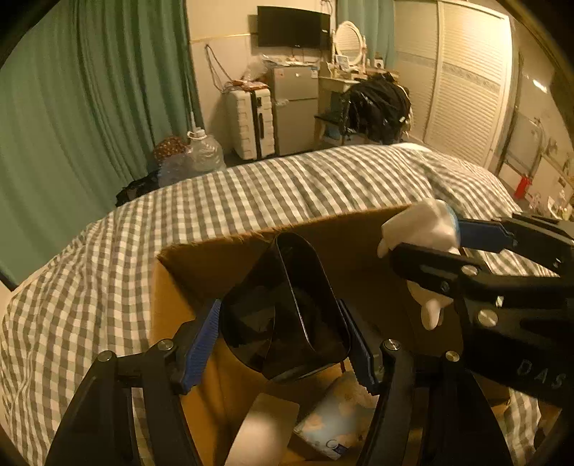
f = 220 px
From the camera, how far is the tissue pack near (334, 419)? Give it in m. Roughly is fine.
0.13 m
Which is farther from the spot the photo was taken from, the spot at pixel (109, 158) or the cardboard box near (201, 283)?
the spot at pixel (109, 158)
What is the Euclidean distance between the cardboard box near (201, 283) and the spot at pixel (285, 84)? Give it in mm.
1738 mm
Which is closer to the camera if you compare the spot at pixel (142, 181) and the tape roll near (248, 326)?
the tape roll near (248, 326)
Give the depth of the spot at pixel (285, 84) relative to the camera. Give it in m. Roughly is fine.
1.36 m
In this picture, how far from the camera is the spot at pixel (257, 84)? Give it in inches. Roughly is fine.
52 in
